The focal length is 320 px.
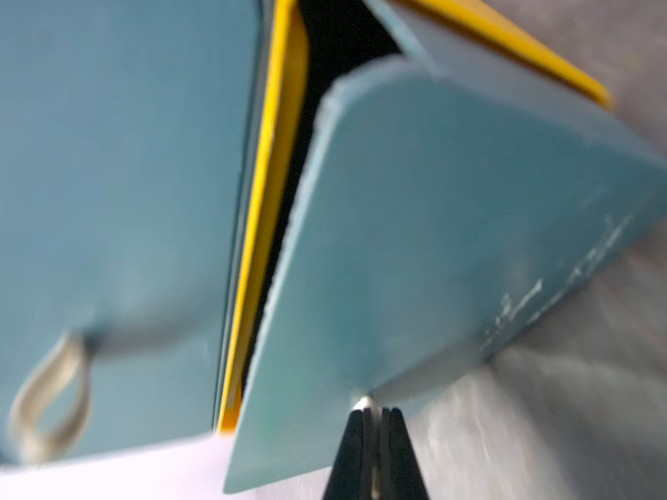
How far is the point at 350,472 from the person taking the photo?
0.068m

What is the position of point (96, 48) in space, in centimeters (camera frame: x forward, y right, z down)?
(4.3, -2.9, -2.3)

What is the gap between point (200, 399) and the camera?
0.129 m

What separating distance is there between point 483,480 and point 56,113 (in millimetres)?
132

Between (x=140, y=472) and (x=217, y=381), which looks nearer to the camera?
(x=217, y=381)

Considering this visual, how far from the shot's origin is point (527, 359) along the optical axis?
0.279 feet

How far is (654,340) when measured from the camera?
58 millimetres

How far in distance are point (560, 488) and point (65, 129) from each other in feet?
0.401

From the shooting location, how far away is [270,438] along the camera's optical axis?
0.344ft

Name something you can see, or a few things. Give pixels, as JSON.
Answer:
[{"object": "drawer", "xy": [430, 242]}]

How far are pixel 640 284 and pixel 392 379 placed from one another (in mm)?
62

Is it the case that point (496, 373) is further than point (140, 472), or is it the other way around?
point (140, 472)

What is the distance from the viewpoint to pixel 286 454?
12.3cm

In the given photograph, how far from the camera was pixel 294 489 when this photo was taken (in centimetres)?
30.6

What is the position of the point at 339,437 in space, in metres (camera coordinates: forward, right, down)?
(0.124, 0.003, 0.067)

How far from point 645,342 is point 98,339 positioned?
0.405ft

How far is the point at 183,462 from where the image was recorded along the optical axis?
55.2cm
